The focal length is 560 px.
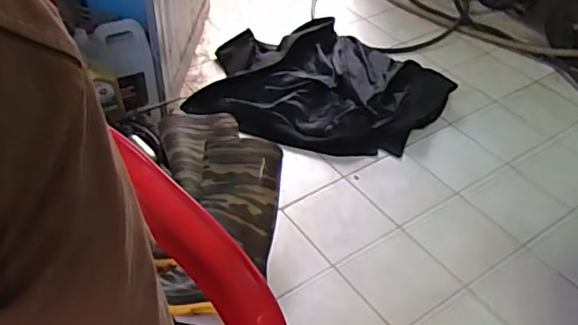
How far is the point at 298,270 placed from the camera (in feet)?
3.98

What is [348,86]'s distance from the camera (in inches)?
62.27

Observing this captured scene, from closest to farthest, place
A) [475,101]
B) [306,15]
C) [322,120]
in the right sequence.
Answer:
1. [322,120]
2. [475,101]
3. [306,15]

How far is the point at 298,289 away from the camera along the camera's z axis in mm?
1182

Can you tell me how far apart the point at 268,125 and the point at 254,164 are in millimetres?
376

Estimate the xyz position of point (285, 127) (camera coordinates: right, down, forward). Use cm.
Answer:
(-0.9, -9.4, 151.4)

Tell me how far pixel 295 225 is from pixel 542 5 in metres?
1.33

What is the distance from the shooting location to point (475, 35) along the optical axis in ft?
6.55

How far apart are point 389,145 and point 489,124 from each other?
1.112 feet

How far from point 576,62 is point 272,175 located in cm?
124.0

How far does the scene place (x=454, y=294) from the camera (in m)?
1.17

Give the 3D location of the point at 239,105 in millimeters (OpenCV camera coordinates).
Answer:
(-134, -156, 1541)

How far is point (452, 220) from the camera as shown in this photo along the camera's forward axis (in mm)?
1347

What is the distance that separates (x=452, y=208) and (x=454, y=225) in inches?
2.35

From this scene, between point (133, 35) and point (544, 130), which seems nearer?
point (133, 35)

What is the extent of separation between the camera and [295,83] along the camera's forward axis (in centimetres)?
160.0

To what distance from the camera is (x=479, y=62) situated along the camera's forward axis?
1888 millimetres

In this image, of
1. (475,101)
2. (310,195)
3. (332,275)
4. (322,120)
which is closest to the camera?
(332,275)

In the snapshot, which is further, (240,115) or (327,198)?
(240,115)

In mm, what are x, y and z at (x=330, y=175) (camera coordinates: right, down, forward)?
(103, 32, 1422)

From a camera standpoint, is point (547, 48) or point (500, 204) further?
point (547, 48)

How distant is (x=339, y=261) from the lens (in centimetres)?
123.2

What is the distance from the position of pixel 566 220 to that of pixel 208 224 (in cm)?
109.0
